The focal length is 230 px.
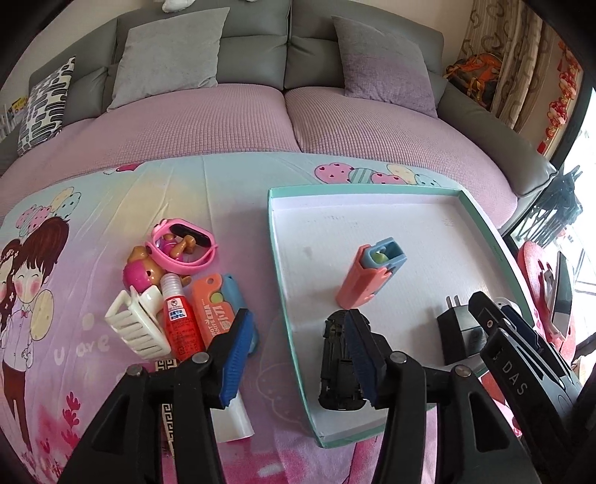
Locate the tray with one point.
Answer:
(480,212)

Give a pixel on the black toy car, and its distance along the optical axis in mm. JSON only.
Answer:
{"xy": [337, 366], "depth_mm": 142}

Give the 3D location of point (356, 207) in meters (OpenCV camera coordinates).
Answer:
(0.071, -0.059, 0.261)

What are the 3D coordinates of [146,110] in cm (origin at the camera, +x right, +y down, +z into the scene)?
(-40.3, -39.3, 41.9)

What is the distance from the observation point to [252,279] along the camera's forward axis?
200mm

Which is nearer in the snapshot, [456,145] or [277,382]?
[277,382]

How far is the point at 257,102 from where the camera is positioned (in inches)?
19.40

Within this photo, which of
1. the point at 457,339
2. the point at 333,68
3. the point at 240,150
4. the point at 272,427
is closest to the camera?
the point at 272,427

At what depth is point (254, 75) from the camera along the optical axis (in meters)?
0.624

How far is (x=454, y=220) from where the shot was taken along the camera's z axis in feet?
0.898

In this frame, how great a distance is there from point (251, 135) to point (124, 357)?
394 millimetres

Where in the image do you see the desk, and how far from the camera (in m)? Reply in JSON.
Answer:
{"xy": [238, 208], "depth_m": 0.245}

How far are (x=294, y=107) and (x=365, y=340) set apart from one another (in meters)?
0.661

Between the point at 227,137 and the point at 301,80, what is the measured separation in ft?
1.833

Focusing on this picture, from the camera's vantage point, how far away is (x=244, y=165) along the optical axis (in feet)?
0.961

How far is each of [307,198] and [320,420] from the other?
0.696 feet

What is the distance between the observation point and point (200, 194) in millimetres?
252

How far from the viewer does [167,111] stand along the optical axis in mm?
409

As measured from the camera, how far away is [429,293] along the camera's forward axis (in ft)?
0.672

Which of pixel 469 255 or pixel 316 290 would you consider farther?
pixel 469 255
